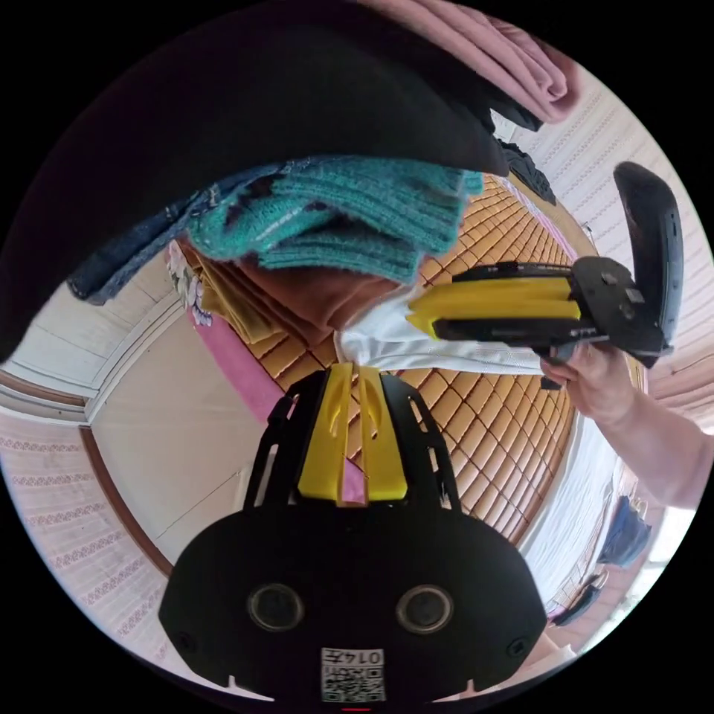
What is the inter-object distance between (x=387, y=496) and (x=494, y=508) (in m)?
0.278

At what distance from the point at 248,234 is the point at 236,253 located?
14 mm

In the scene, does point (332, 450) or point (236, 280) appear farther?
point (236, 280)

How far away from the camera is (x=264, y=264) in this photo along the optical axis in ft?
0.426

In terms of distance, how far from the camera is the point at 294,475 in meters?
0.063

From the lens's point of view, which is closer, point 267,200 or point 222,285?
point 267,200

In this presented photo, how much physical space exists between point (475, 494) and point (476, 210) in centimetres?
56.0

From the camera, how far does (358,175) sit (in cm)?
8.7

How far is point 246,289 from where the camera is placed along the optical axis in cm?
16.7

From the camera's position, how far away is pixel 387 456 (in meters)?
0.071

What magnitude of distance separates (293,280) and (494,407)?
0.277m

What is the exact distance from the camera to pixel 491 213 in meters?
0.387

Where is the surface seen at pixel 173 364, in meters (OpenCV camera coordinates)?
(-0.830, 0.000, 0.710)

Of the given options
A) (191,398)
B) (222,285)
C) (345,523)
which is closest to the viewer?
(345,523)

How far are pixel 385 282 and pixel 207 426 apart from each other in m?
0.897

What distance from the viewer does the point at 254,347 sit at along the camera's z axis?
0.209 m

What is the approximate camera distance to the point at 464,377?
24.5 centimetres

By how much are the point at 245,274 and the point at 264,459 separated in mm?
148

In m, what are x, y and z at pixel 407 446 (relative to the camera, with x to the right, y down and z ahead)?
(0.017, 0.031, 0.074)

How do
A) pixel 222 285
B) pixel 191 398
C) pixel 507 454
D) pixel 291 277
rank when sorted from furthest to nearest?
pixel 191 398 → pixel 507 454 → pixel 222 285 → pixel 291 277

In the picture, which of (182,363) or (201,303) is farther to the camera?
(182,363)

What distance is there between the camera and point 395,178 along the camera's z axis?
0.092 metres

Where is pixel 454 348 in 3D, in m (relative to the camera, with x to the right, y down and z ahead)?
(0.111, -0.018, 0.235)
